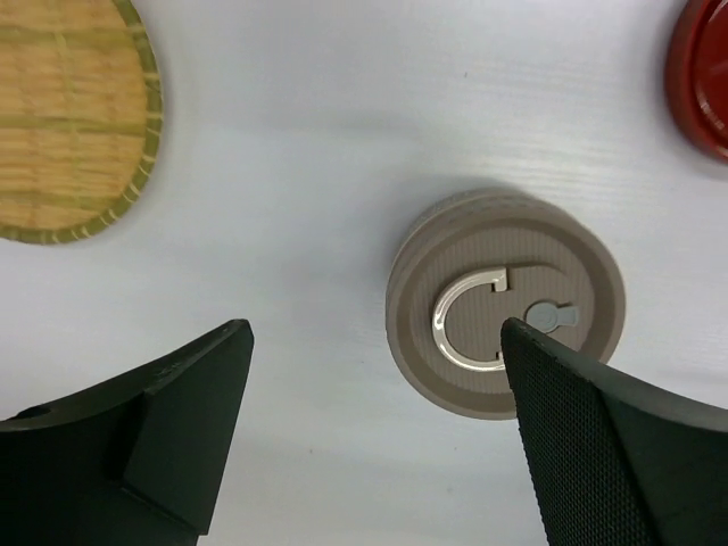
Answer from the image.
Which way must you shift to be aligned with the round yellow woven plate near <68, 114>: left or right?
left

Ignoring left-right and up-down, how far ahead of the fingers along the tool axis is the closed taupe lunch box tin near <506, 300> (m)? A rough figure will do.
about 0.05 metres

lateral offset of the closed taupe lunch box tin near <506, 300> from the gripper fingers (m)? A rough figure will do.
0.06 metres right

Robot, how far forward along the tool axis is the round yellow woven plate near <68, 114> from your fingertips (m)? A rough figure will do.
about 0.15 metres

